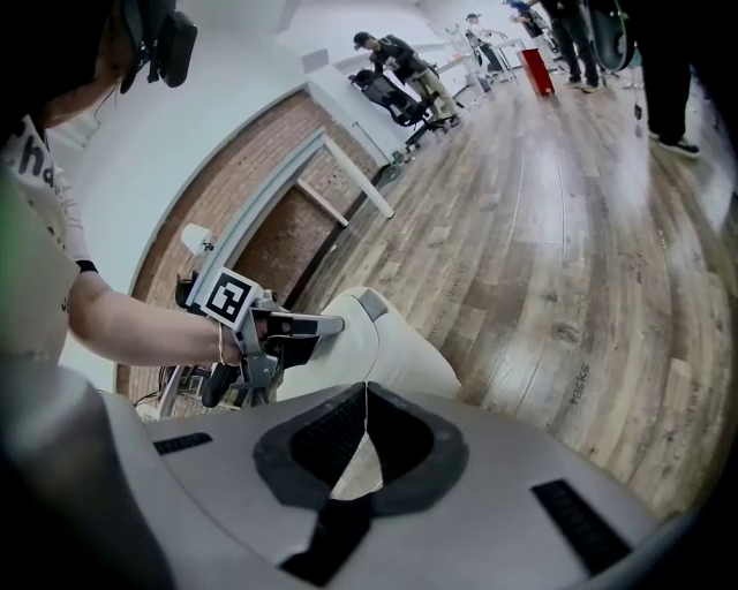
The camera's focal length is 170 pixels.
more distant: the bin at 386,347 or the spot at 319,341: The spot at 319,341.
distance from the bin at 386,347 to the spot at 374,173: 231 cm.
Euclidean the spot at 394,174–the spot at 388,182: 13 cm.
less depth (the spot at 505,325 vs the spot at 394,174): The spot at 505,325.
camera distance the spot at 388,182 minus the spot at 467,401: 129 cm.
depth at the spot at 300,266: 166 cm.
